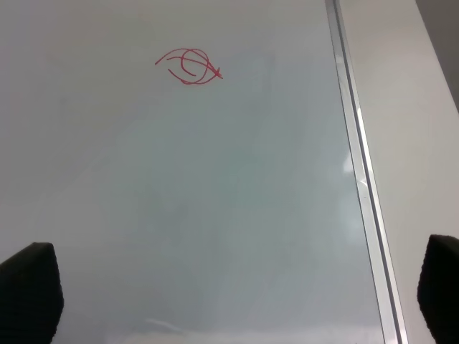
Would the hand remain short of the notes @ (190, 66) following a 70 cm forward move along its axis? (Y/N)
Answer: N
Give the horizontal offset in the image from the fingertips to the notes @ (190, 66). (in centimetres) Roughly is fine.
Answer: left by 5 cm
